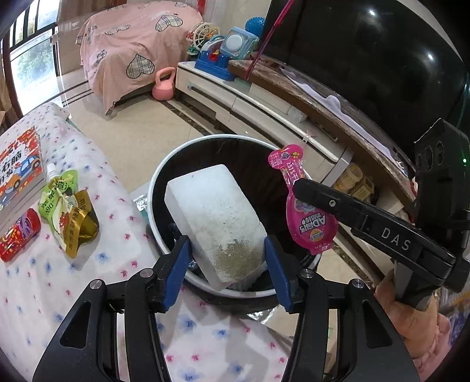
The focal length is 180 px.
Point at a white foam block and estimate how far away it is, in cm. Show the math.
Position in the image: (206, 203)
Edges: (190, 173), (247, 275)
Apparent span = √((247 − 190)² + (275 − 173)²) = 117 px
Real span ≈ 7.7 cm
Distance from the camera = focal length × real span / apparent span = 180 × 7.7 / 117 = 11.8 cm
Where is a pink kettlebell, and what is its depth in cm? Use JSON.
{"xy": [164, 89], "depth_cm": 111.7}
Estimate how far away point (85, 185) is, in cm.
18.1
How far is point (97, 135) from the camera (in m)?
0.892
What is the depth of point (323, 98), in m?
0.648
